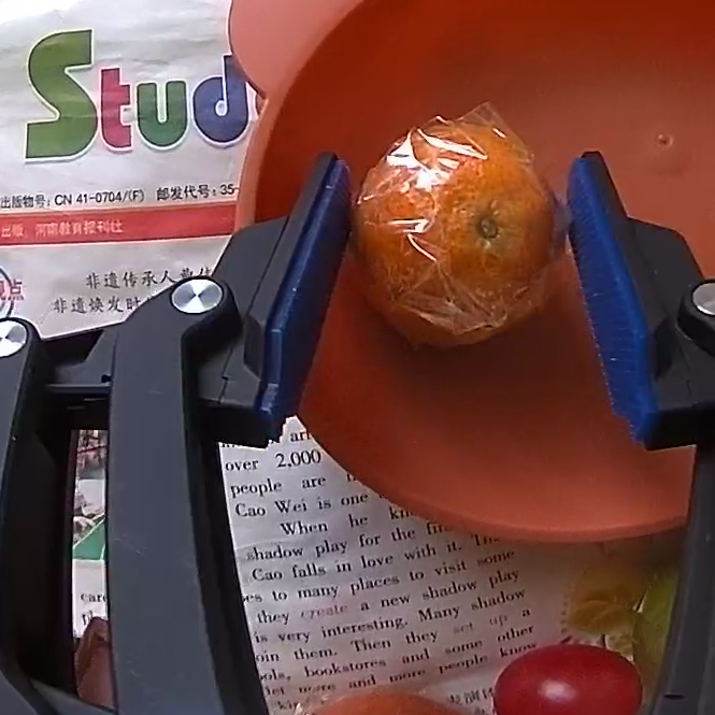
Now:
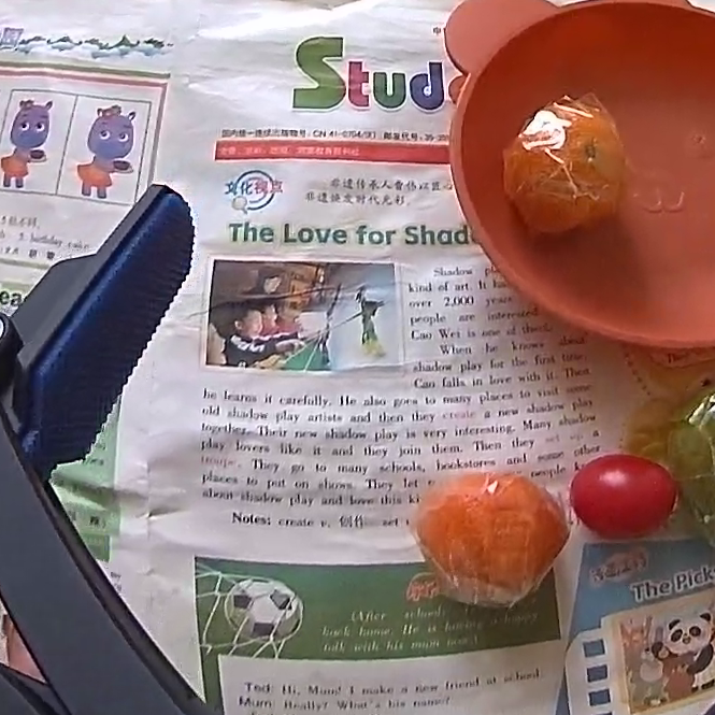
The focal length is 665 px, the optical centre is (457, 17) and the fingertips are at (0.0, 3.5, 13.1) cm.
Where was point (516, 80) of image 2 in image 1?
[363, 79]
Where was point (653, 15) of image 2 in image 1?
out of view
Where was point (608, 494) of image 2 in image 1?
[546, 710]
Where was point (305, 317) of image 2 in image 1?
[85, 487]
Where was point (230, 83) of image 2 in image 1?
out of view
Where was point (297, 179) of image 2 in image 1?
[40, 277]
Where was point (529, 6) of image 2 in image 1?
out of view
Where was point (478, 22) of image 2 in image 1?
out of view
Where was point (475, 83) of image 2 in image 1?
[284, 100]
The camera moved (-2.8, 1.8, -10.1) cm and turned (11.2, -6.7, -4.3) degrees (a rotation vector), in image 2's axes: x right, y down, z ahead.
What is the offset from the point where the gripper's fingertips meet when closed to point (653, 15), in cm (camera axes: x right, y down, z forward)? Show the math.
Match in image 1: out of view, so can't triangulate
Estimated depth ≈ 25.5 cm
Right of the camera ≈ 7.8 cm
Down from the camera ≈ -0.1 cm
Offset = (right, down, depth) − fingertips = (7.8, -0.1, 25.5) − (0.0, 3.5, 13.1) = (7.8, -3.6, 12.4) cm
Would closing now pinch that exact spot? no
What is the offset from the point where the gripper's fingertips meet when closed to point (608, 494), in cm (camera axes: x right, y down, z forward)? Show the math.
Match in image 1: (546, 710)
Lens distortion: too large to triangulate
Estimated depth ≈ 14.2 cm
Right of the camera ≈ 4.1 cm
Down from the camera ≈ 12.9 cm
Offset = (right, down, depth) − fingertips = (4.1, 12.9, 14.2) − (0.0, 3.5, 13.1) = (4.1, 9.4, 1.1) cm
Would closing now pinch that exact spot? no
